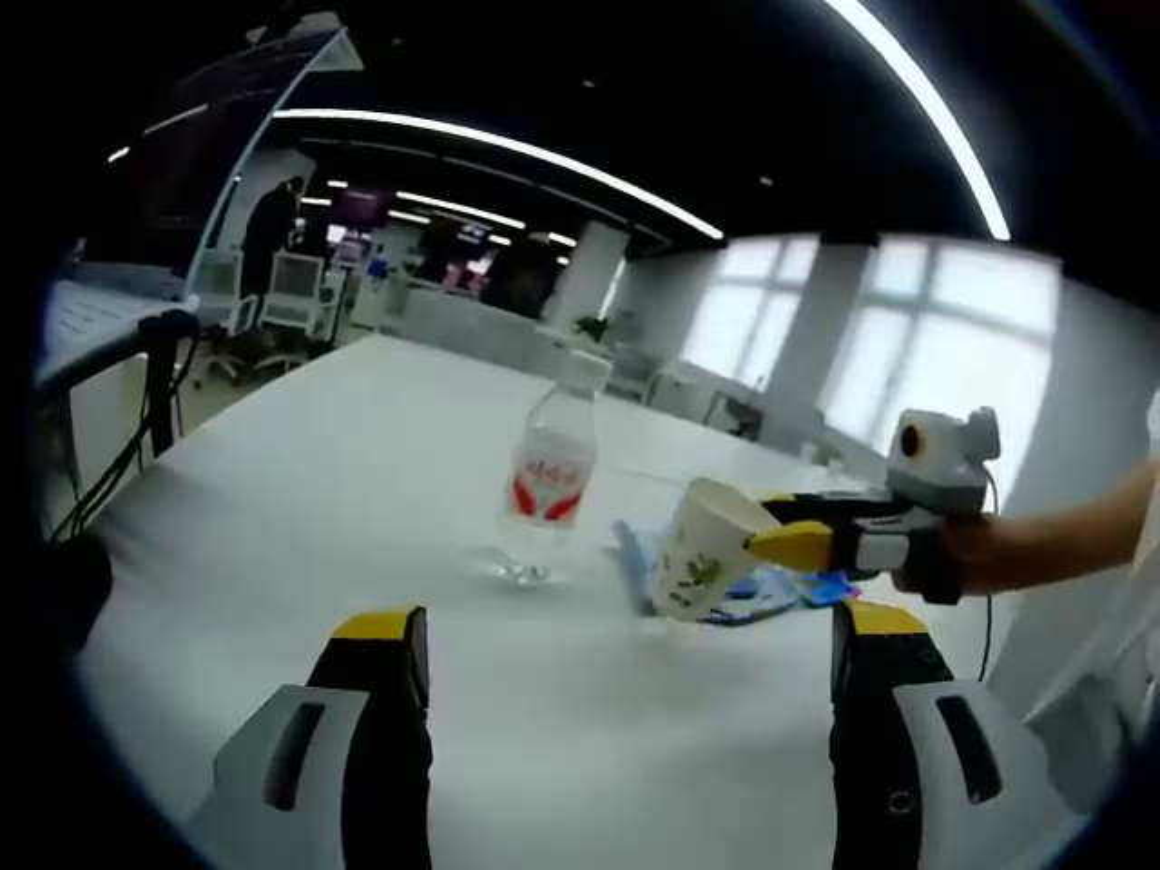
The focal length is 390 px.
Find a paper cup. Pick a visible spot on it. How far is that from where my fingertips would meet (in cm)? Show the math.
Where the fingertips would meet: at (612, 595), depth ≈ 12.4 cm
Paper cup: at (702, 557), depth ≈ 21.9 cm
Ahead = object depth − fingertip depth = 21.9 − 12.4 = 9.5 cm
Right of the fingertips ≈ 5.1 cm
Down from the fingertips ≈ 1.5 cm
Total distance = √(ahead² + right² + down²) = √(9.5² + 5.1² + 1.5²) = 10.9 cm
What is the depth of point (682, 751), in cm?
17.5
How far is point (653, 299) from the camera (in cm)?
561.8
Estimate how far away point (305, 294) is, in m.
1.82
